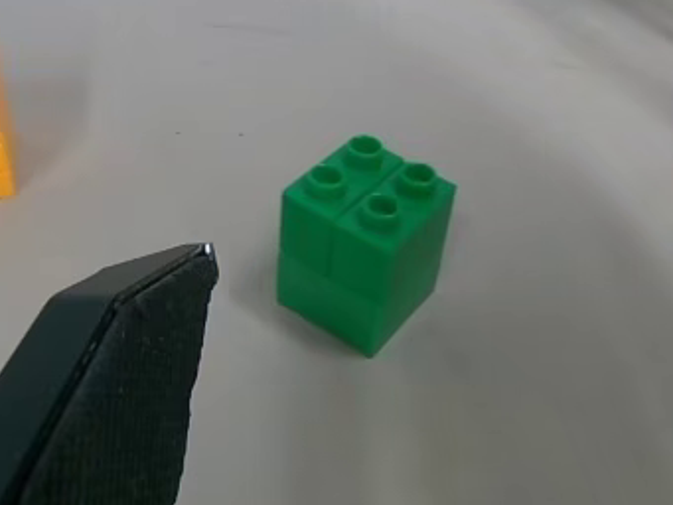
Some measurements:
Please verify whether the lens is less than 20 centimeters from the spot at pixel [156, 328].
Yes
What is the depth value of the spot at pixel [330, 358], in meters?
0.201 meters
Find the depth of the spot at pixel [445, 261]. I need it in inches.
8.9 inches
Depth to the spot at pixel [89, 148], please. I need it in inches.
10.1 inches
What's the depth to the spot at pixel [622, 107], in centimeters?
29.5 centimeters
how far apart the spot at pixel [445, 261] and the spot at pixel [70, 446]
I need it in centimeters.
17.1 centimeters
